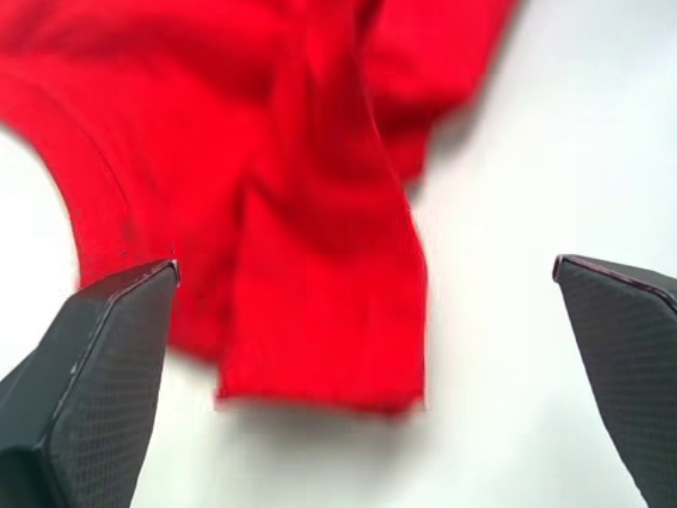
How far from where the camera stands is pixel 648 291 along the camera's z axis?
0.080 m

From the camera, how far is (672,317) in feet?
0.241

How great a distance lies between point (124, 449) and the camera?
0.073 metres

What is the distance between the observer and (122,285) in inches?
3.13

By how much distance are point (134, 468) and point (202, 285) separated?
0.287ft

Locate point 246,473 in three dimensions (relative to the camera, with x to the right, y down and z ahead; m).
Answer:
(-0.024, 0.057, 0.144)

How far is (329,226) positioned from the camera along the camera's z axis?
0.140m

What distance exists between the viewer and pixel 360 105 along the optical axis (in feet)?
0.466

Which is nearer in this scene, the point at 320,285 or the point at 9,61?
the point at 320,285

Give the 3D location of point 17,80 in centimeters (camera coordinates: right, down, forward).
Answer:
(-11.9, -6.4, 19.5)

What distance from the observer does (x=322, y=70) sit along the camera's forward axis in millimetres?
148

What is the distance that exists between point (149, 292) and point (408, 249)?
0.225ft

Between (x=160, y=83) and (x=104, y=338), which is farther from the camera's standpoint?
(x=160, y=83)

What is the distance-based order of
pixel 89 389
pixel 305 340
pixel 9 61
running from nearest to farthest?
pixel 89 389, pixel 305 340, pixel 9 61

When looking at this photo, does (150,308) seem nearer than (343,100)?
Yes

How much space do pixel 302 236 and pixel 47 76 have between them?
0.408 feet

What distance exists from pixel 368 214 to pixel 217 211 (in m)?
0.047

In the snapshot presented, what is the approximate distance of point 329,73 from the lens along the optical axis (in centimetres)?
14.6

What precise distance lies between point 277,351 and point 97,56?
12.6 cm

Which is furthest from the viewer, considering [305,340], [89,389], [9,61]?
[9,61]

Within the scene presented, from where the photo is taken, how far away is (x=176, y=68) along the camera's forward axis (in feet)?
0.593

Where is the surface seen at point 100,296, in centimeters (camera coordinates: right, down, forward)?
(-3.3, 0.6, 7.5)
